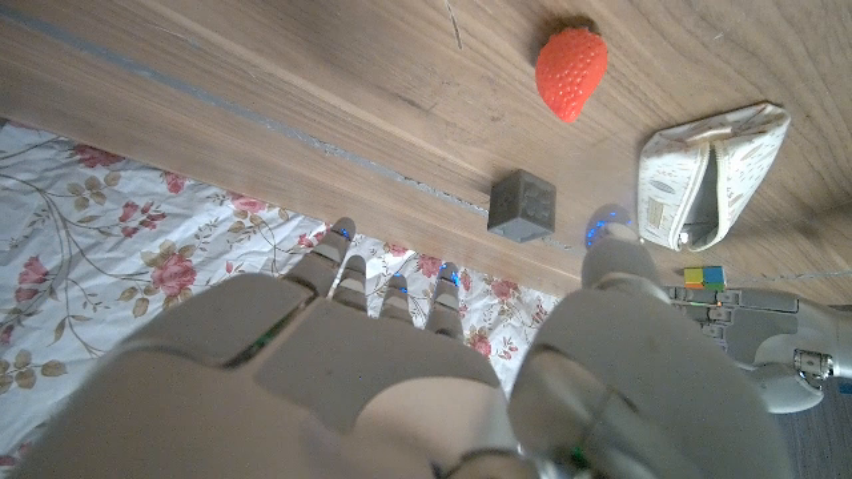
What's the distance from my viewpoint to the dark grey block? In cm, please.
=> From the lens, the dark grey block is about 31.1cm away.
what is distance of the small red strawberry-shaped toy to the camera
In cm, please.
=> The small red strawberry-shaped toy has a depth from the camera of 16.8cm.
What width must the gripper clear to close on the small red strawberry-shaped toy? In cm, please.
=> To fit around the small red strawberry-shaped toy, the fingers should spread 3.8cm.
